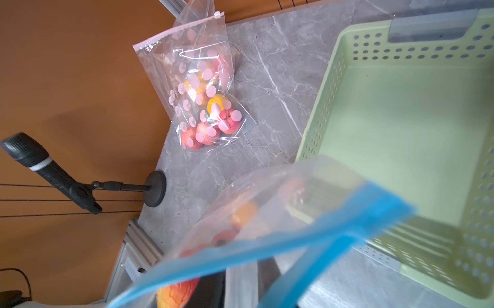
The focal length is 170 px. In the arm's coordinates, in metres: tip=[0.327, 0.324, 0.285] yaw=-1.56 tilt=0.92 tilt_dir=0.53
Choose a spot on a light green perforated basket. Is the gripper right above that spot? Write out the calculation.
Light green perforated basket: pixel (400, 120)
Where the gripper would land: (324, 221)
Gap right in the image ≈ 0.132 m
Gap up in the image ≈ 0.149 m
Image right, in the arm's axes = (cos(yaw), sin(yaw)) = (cos(-1.56), sin(-1.56)) = (0.011, -1.000)
Image up, in the arm's axes = (-sin(yaw), cos(yaw)) = (1.000, 0.011)
Move = gap right * image right + gap up * image up = 0.132 * (0.011, -1.000) + 0.149 * (1.000, 0.011) = (0.150, -0.130) m
Goal = tip + move = (0.327, 0.324) + (0.150, -0.130) = (0.477, 0.194) m
Distance to move = sqrt(0.150^2 + (-0.130)^2) = 0.198 m
Lined up (within 0.02 m)? 0.198 >= 0.02, so no
